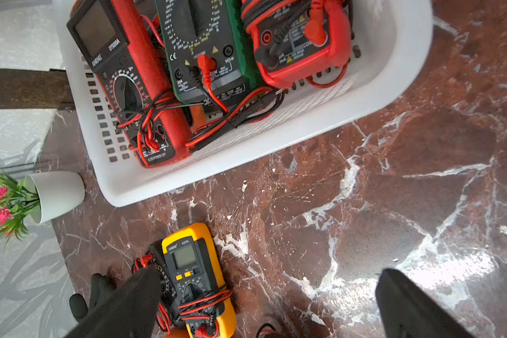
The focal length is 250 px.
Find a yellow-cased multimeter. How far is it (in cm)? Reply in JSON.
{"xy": [189, 246], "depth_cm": 34.3}
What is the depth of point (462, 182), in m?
0.197
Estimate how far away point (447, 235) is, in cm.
20.6
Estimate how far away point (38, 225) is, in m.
0.739
